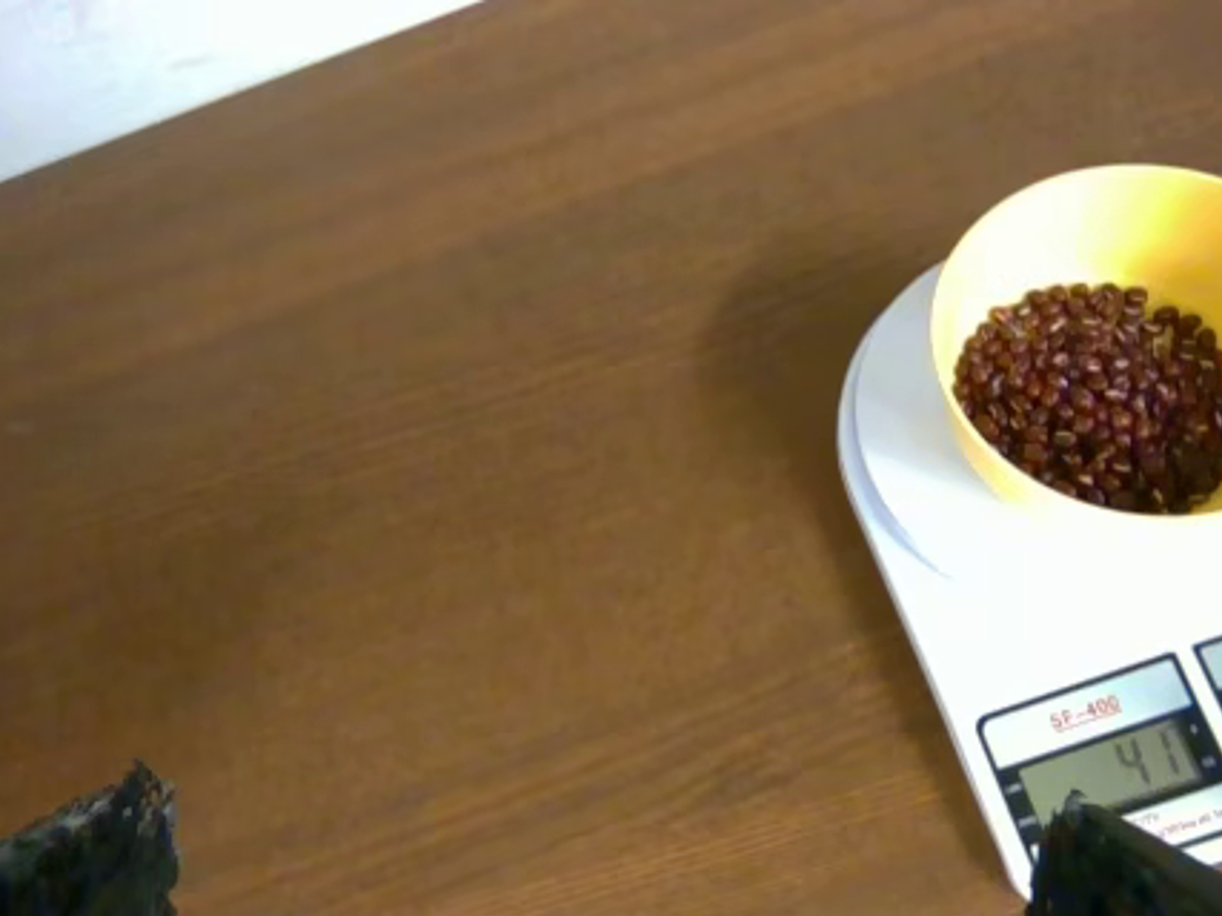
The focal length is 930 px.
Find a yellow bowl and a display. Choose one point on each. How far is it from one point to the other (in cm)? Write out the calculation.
Yellow bowl: pixel (1169, 230), depth ≈ 30.0 cm
Display: pixel (1128, 768), depth ≈ 29.1 cm
Difference in the image plane ≈ 17.4 cm
Depth difference = 30.0 − 29.1 = 0.9 cm
Straight-line distance = √(difference in the image plane² + depth difference²) = √(17.4² + 0.9²) = 17.4 cm
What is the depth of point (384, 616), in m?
0.374
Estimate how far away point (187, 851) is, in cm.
35.3
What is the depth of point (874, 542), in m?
0.329
